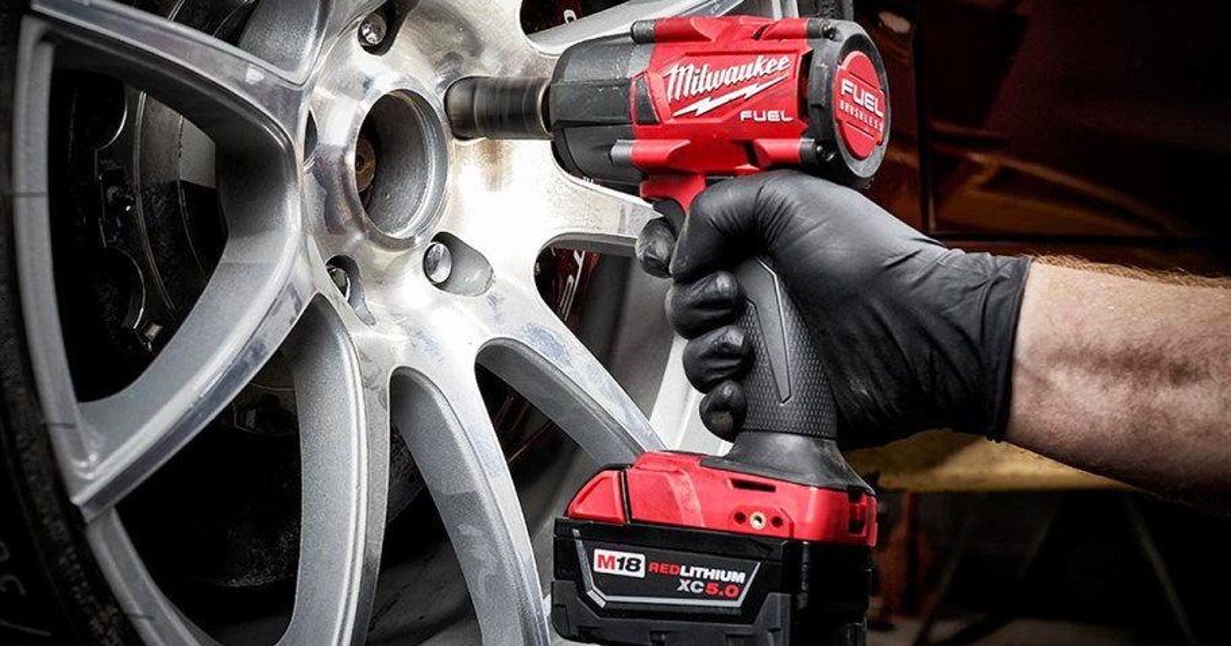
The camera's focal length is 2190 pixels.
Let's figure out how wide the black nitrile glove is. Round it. roughly 11 centimetres
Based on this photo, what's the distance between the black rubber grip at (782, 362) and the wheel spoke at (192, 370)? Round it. roughly 24 centimetres
